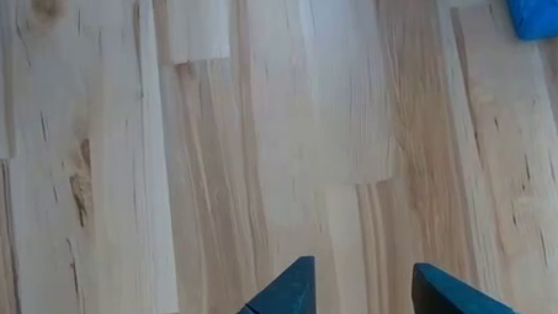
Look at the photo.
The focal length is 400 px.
Give the sideways, vertical and forward/back distances from the fingertips to the blue basket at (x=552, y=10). (Unit: m)
About 0.089 meters to the right, 0.077 meters up and 0.108 meters forward.
